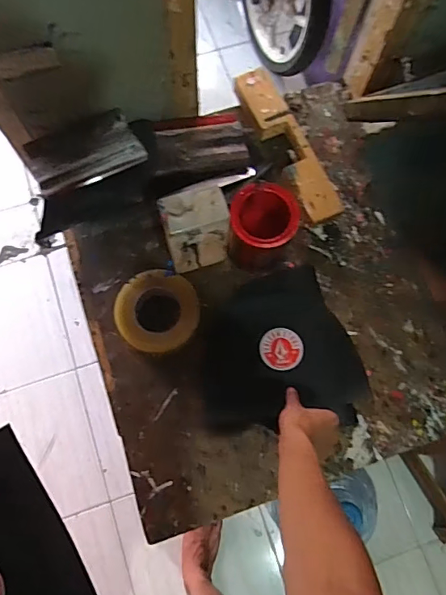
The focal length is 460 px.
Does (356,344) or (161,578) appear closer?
(356,344)

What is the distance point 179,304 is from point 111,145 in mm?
304

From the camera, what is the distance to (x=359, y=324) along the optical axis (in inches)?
33.18

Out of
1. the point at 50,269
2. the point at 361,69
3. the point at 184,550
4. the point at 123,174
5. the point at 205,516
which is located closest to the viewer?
the point at 205,516

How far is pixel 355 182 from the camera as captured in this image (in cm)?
91.3

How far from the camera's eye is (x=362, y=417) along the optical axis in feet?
2.631

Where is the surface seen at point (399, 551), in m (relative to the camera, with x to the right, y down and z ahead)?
(0.511, 0.735, 1.341)

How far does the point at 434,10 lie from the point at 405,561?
1389mm

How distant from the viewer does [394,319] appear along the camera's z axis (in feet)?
2.788

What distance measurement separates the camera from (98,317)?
2.722 ft

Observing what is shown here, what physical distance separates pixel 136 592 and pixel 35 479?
97.7 cm

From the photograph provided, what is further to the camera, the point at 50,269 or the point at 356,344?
the point at 50,269

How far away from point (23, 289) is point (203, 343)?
94.1cm

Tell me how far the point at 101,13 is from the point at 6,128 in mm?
245

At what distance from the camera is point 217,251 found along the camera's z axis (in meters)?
0.852

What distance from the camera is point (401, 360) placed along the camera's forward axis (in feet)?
2.737

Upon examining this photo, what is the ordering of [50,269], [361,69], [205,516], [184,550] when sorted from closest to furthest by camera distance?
[205,516], [361,69], [184,550], [50,269]

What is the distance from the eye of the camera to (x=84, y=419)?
1407 mm

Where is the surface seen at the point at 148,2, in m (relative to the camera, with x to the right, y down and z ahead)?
(-0.117, -0.461, 0.726)

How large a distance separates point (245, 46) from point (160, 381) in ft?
4.976

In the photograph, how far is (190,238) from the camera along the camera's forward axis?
69.8 centimetres

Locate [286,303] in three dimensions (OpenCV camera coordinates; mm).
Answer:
(116, 11, 851)

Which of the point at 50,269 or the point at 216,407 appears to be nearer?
the point at 216,407
